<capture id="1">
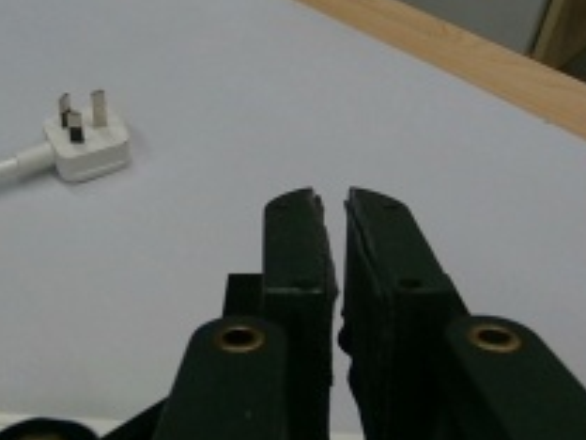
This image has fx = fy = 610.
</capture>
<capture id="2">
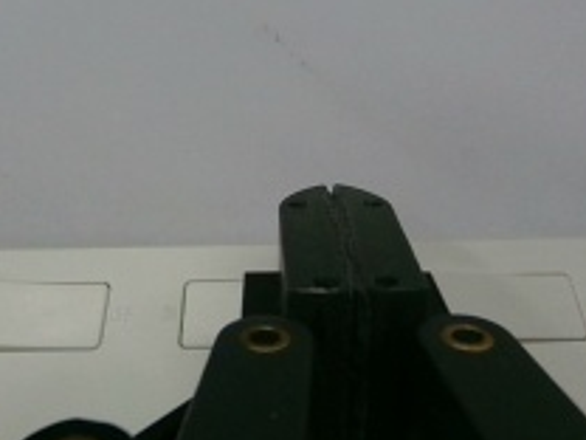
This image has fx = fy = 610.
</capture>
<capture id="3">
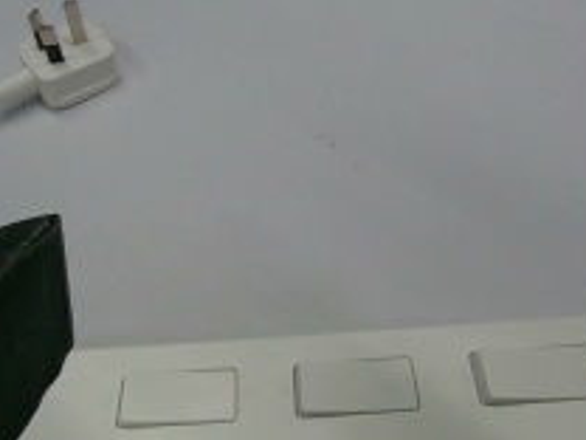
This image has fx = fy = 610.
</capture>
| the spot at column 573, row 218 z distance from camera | 21 centimetres |
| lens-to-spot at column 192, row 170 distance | 23 centimetres |
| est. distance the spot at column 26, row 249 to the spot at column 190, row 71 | 21 centimetres |
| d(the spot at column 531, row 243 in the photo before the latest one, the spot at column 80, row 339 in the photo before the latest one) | 9 centimetres |
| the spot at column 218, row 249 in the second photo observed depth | 12 centimetres |
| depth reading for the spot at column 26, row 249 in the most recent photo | 8 centimetres |
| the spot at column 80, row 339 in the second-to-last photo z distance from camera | 11 centimetres |
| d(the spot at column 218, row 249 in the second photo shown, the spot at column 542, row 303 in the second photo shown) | 6 centimetres |
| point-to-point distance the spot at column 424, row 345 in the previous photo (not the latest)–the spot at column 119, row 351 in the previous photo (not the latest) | 6 centimetres |
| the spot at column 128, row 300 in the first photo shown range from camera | 25 centimetres |
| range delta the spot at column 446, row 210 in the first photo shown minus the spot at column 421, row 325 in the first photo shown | 23 centimetres |
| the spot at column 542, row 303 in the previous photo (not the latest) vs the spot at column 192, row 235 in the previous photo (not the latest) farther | the spot at column 192, row 235 in the previous photo (not the latest) |
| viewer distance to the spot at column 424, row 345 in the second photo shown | 7 centimetres |
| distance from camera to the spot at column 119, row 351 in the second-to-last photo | 11 centimetres |
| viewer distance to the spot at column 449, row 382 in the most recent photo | 15 centimetres |
